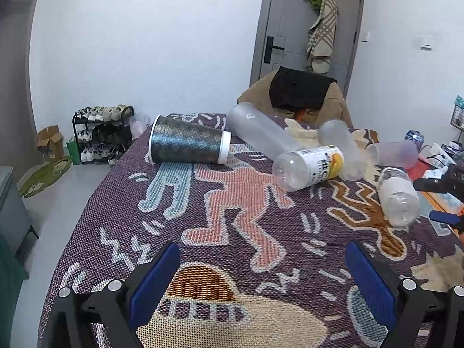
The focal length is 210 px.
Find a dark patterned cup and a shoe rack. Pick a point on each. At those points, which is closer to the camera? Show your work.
Dark patterned cup: pixel (189, 145), depth ≈ 32.5 cm
Shoe rack: pixel (103, 133), depth ≈ 142.6 cm
Comparison: 32.5 < 142.6
Closer: dark patterned cup
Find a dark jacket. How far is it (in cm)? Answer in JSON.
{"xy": [300, 88], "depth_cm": 94.0}
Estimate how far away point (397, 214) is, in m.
0.286
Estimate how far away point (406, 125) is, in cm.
102.1
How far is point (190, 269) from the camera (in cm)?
19.8
